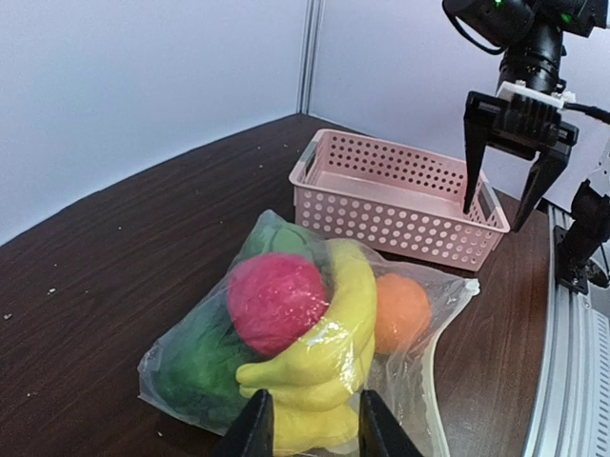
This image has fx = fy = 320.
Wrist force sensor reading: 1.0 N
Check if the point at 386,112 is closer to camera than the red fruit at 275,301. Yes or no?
No.
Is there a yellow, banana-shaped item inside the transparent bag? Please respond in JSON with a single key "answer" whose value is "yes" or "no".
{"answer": "yes"}
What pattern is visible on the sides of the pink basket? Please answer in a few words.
Rows of small holes
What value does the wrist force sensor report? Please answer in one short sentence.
The wrist force sensor reports 1.0 N.
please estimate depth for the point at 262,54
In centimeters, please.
About 68.3 cm.
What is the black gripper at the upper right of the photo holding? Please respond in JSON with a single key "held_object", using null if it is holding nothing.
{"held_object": null}
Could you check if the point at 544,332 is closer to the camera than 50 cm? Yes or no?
Yes.
